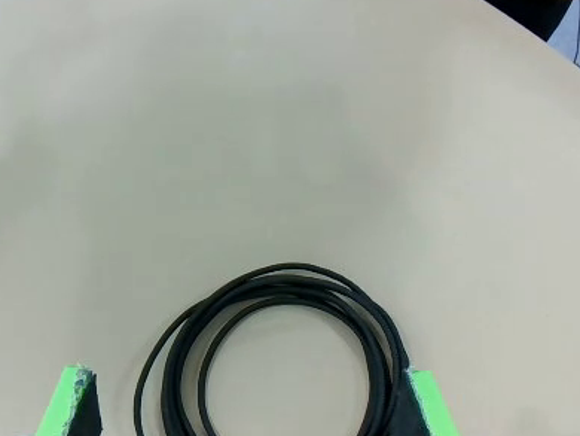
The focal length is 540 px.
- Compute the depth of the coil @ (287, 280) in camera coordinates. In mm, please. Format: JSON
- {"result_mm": 337}
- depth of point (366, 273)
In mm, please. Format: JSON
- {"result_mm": 348}
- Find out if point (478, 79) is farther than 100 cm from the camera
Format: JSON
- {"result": false}
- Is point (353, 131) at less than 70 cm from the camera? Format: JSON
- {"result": true}
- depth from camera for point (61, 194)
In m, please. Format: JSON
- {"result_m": 0.395}
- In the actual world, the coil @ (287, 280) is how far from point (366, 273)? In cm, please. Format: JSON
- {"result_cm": 5.3}
